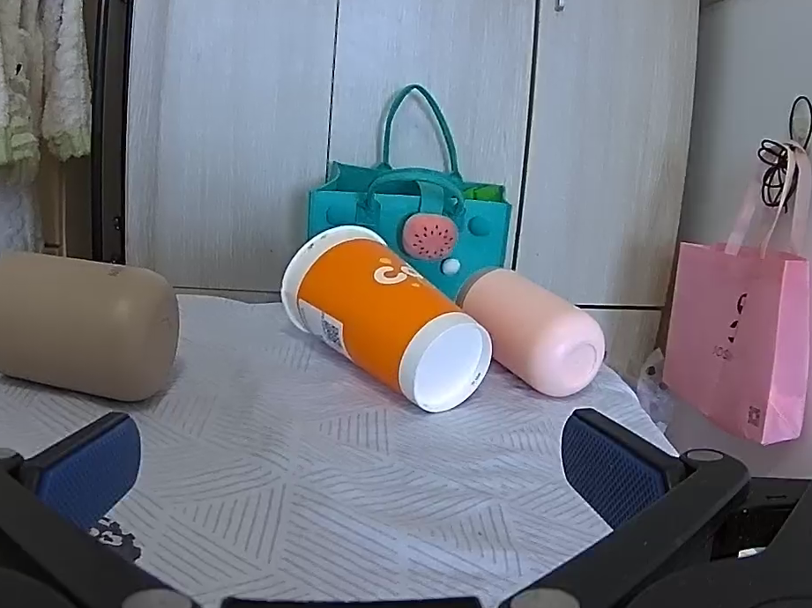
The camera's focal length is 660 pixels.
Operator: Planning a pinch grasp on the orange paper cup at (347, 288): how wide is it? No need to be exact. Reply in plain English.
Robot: The width of the orange paper cup at (347, 288) is 67 mm.
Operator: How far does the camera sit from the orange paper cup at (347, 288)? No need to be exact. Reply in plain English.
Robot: The orange paper cup at (347, 288) is at a depth of 408 mm.
